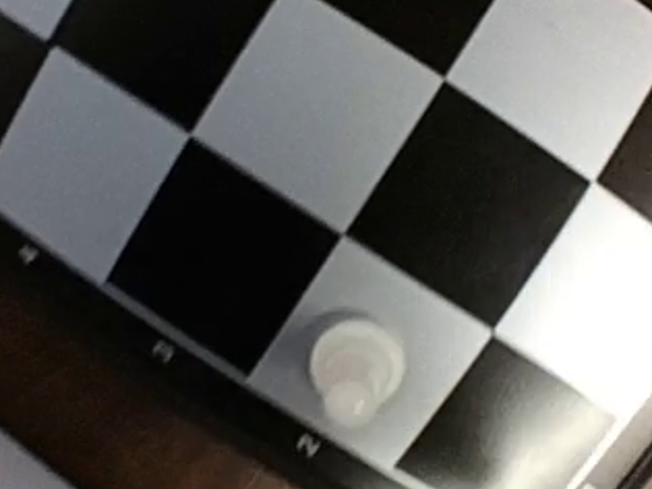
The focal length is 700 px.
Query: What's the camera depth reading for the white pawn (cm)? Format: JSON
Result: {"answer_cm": 12}
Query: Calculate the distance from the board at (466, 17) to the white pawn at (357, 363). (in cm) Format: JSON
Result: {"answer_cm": 6}
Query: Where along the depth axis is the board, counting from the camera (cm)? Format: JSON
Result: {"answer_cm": 11}
